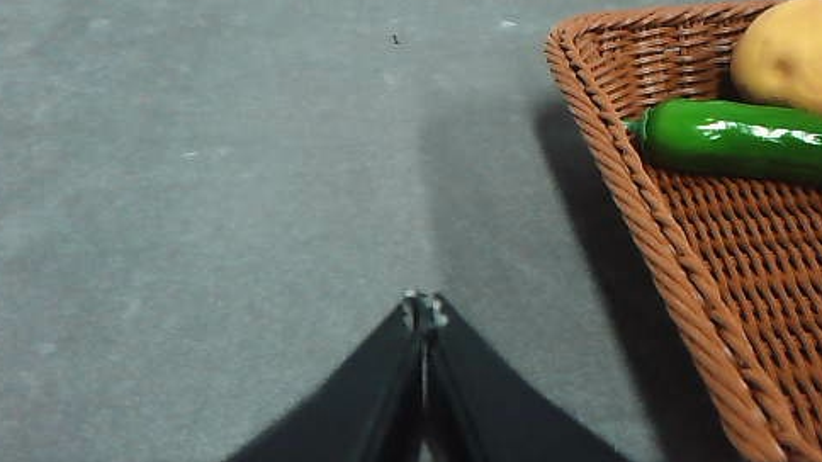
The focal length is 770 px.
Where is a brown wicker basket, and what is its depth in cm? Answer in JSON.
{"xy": [809, 298], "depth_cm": 27.4}
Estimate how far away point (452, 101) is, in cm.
43.7
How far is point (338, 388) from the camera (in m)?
0.096
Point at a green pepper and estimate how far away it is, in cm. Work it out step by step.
Position in the image: (729, 138)
Endpoints: (788, 180), (802, 110)
Size in pixels = √((802 - 788)² + (180 - 110)²) = 71 px
Actual size ≈ 3.0 cm
Depth = focal length · actual size / size in pixels = 770 · 3.0 / 71 = 32.5 cm
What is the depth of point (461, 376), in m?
0.098
